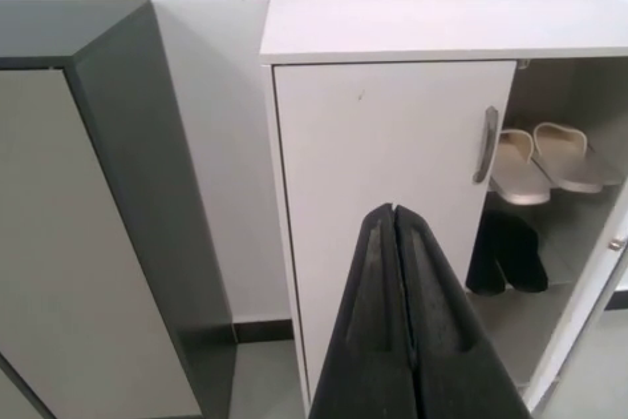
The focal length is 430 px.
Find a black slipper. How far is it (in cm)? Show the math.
Position in the image: (514, 234)
Endpoints: (495, 256), (537, 245)
Size in the image = sqrt((537 - 495)^2 + (256 - 245)^2) = 43 px
Actual size: about 8.8 cm
Distance from the camera = focal length * actual size / size in the image = 430 * 8.8 / 43 = 88.0 cm
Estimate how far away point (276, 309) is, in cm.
107.9
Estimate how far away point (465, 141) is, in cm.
56.5
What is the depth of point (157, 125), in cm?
64.9
